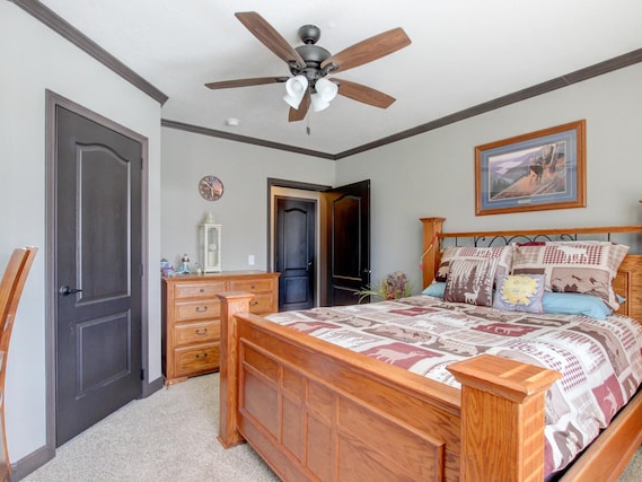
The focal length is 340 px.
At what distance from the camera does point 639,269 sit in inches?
88.2

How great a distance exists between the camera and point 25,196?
182 cm

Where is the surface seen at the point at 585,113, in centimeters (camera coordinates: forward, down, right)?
(257, -95, 196)

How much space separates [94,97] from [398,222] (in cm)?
307

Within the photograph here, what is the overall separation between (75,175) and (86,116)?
1.33ft

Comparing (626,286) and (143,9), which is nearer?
(143,9)

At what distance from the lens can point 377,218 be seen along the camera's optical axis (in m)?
4.22

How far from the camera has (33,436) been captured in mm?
1848

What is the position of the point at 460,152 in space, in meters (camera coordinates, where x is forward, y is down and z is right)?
(3.36, -0.87, 1.37)

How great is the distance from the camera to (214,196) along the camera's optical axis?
387 centimetres

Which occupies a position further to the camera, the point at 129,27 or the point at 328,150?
the point at 328,150

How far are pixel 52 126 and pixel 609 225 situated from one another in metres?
3.70

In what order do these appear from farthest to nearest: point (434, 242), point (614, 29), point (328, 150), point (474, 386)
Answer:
1. point (328, 150)
2. point (434, 242)
3. point (614, 29)
4. point (474, 386)

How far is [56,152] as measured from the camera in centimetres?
200

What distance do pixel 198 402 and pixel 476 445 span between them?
2456mm

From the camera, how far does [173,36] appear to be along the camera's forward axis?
2.13 m

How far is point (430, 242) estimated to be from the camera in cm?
342

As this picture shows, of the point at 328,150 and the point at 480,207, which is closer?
the point at 480,207

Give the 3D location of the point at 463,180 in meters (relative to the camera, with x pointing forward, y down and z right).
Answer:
(3.34, -0.60, 1.39)

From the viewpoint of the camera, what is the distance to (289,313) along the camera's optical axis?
2.13 meters

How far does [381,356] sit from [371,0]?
1.81 m

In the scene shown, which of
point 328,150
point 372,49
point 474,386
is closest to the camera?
point 474,386

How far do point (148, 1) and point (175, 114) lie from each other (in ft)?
5.42
